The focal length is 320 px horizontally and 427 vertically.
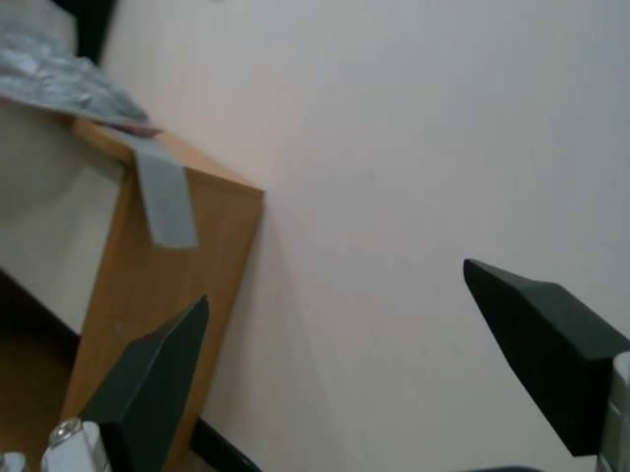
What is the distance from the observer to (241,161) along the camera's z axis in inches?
25.22

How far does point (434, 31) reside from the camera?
21.42 inches

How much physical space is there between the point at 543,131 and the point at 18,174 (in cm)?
70.9

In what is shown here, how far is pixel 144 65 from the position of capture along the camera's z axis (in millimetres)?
702

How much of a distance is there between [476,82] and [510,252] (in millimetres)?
218

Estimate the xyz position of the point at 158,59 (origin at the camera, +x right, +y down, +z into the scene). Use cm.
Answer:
(-34.3, -29.4, 69.2)

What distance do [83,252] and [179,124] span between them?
401mm

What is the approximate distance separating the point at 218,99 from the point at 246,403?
46.8 cm

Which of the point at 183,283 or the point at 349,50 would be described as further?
the point at 349,50

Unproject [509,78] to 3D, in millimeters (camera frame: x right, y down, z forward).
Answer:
(315, -195, 513)

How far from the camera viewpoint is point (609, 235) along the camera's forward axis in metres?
0.478

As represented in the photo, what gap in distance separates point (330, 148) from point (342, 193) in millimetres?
67

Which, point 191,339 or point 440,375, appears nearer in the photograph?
point 191,339

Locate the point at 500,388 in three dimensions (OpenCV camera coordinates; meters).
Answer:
(0.303, 0.184, 0.519)

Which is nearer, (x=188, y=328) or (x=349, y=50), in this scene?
(x=188, y=328)

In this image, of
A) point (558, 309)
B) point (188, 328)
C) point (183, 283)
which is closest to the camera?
point (558, 309)

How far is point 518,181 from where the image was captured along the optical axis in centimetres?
51.1

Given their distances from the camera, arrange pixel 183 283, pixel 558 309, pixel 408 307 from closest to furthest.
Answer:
1. pixel 558 309
2. pixel 183 283
3. pixel 408 307

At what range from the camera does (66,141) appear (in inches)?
12.92

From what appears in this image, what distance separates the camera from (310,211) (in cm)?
60.4

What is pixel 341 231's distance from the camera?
588 mm

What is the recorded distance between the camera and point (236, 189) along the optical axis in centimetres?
51.6

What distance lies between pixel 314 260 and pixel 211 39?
406 mm
